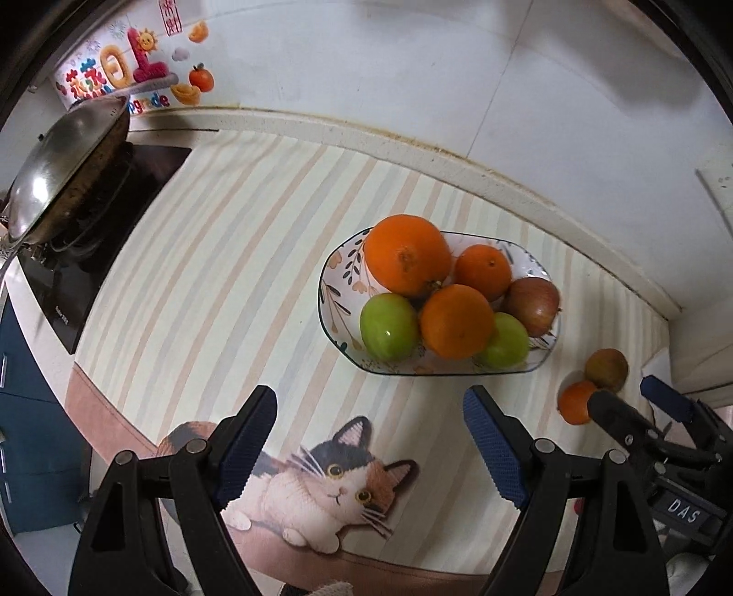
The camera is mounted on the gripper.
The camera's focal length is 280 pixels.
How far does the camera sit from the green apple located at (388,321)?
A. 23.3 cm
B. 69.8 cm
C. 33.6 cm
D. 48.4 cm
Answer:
A. 23.3 cm
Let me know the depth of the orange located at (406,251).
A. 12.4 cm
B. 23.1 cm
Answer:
B. 23.1 cm
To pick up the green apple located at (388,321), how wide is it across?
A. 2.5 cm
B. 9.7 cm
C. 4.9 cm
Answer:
C. 4.9 cm
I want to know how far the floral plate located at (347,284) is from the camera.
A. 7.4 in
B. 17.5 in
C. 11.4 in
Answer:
C. 11.4 in
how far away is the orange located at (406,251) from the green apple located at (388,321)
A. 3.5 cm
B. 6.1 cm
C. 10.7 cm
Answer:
B. 6.1 cm
